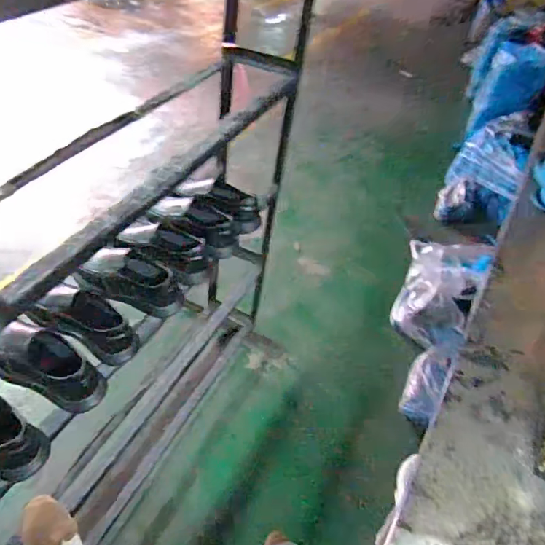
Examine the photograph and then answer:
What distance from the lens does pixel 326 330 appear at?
2.045 metres

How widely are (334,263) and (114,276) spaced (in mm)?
2119

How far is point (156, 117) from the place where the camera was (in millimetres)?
2542

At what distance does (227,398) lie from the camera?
159.4 centimetres

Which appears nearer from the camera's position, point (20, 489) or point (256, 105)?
point (256, 105)

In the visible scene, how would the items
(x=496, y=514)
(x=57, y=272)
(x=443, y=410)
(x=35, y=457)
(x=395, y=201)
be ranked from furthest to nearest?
(x=395, y=201) > (x=443, y=410) > (x=496, y=514) > (x=35, y=457) > (x=57, y=272)

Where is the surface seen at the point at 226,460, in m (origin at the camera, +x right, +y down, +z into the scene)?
(-0.171, 0.656, 1.536)

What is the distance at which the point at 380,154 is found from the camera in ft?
9.045

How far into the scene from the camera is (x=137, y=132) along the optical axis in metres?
2.504

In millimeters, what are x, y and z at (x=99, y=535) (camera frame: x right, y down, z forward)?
(-471, 710, 1138)

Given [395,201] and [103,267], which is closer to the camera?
[103,267]

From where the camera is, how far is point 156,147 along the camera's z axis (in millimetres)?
2562

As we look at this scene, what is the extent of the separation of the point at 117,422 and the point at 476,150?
2229 mm

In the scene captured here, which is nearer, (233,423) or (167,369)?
(167,369)

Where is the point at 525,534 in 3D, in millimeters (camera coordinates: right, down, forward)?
(363, 387, 704)

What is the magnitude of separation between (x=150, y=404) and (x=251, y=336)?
1.513ft

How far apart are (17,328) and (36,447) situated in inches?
8.37

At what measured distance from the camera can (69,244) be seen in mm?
583

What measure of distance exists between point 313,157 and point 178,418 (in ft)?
6.219

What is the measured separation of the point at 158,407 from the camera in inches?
53.41

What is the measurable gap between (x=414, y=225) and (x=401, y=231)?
0.076 metres

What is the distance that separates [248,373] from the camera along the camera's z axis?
1.657m

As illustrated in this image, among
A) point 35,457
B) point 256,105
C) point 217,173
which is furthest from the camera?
point 217,173
